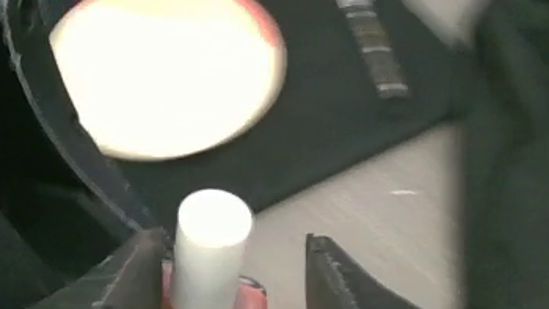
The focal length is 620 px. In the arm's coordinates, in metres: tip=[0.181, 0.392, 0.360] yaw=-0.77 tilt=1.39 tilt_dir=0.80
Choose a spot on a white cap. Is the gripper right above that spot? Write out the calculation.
White cap: at (215, 218)
Going straight down, the gripper lands at: (229, 249)
Error right in the picture: about -0.002 m
Error up in the picture: about -0.004 m
Picture right, in the arm's axes = (cos(yaw), sin(yaw)) = (cos(-0.77), sin(-0.77)) = (0.718, -0.696)
Picture up, in the arm's axes = (-sin(yaw), cos(yaw)) = (0.696, 0.718)
Move = error right * picture right + error up * picture up = -0.002 * (0.718, -0.696) + (-0.004) * (0.696, 0.718) = (-0.004, -0.001) m
Goal = tip + move = (0.181, 0.392) + (-0.004, -0.001) = (0.177, 0.391) m
Length of the move = sqrt((-0.004)^2 + (-0.001)^2) = 0.004 m
Lined up (within 0.02 m)? 0.004 < 0.02, so yes
